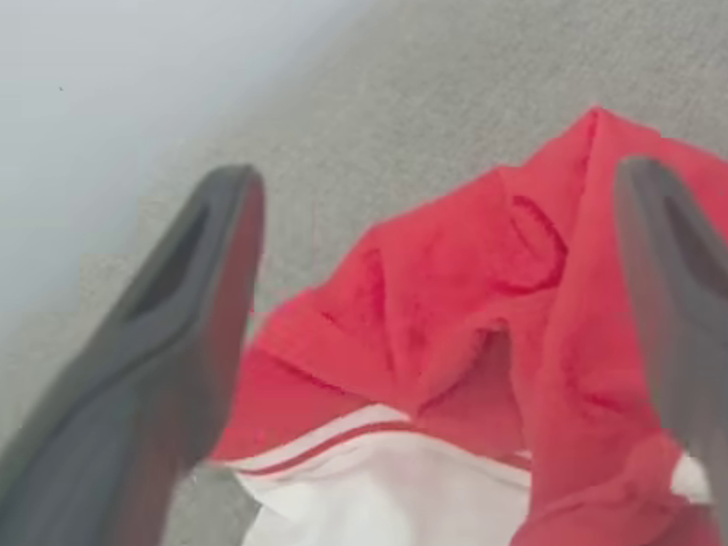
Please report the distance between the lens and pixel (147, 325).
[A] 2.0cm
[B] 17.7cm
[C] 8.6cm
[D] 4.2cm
[C] 8.6cm
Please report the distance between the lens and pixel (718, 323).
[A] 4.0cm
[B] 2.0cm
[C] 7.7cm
[C] 7.7cm
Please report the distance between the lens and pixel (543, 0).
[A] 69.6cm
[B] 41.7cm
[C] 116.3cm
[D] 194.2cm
[B] 41.7cm
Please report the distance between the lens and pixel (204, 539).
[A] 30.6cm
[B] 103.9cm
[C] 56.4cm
[A] 30.6cm
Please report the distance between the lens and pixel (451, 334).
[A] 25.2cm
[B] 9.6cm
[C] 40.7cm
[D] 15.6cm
[A] 25.2cm
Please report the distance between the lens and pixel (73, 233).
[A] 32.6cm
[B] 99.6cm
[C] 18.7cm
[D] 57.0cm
[D] 57.0cm
